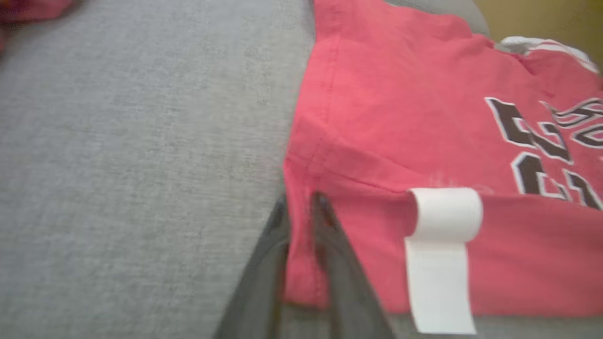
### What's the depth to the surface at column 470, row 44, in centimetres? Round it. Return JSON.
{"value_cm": 20}

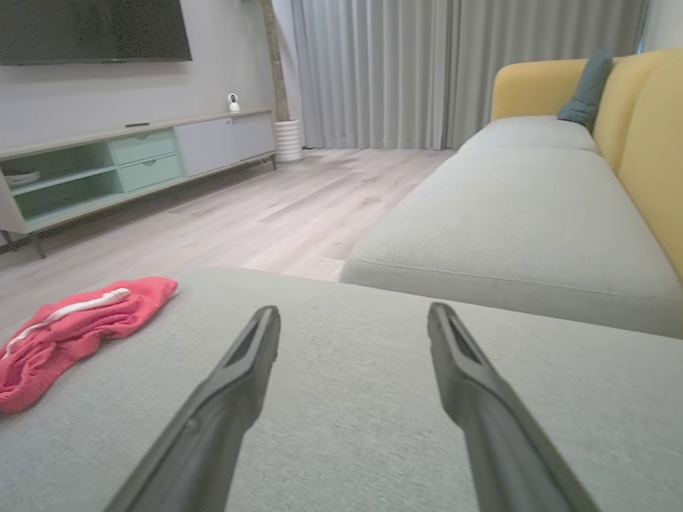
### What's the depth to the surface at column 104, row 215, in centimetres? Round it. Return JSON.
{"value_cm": 247}

